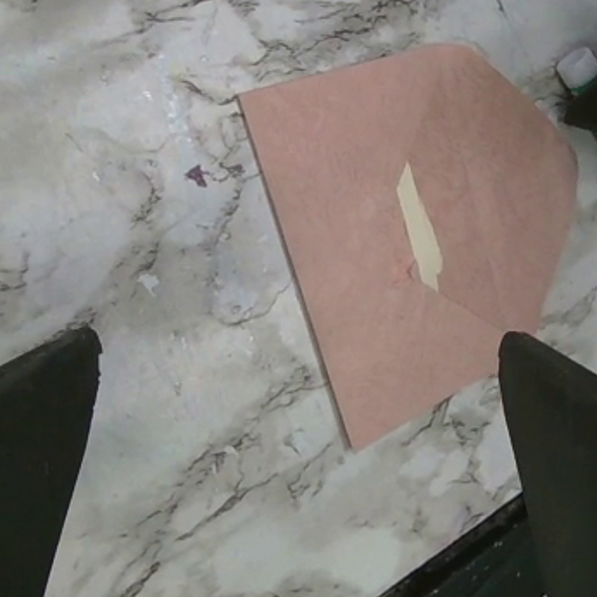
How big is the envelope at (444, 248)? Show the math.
True size: about 16.6 cm
Opposite edges: (384, 58), (485, 377)
Apparent size = sqrt((485 - 384)^2 + (377 - 58)^2) = 335 px
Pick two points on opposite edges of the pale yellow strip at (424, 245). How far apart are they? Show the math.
True size: about 5.9 cm
Opposite edges: (403, 171), (437, 289)
Apparent size = sqrt((437 - 403)^2 + (289 - 171)^2) = 123 px
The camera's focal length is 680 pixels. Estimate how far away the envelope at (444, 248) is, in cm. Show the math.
Depth = focal length * true size / apparent size = 680 * 16.6 / 335 = 33.7 cm
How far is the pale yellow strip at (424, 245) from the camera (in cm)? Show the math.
Depth = focal length * true size / apparent size = 680 * 5.9 / 123 = 32.6 cm
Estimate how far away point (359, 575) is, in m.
0.310
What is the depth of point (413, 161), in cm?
32.2
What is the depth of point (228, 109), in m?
0.277
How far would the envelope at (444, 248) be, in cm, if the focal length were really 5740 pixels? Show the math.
Depth = focal length * true size / apparent size = 5740 * 16.6 / 335 = 284.4 cm
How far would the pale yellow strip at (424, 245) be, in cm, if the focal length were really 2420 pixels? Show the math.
Depth = focal length * true size / apparent size = 2420 * 5.9 / 123 = 116.1 cm
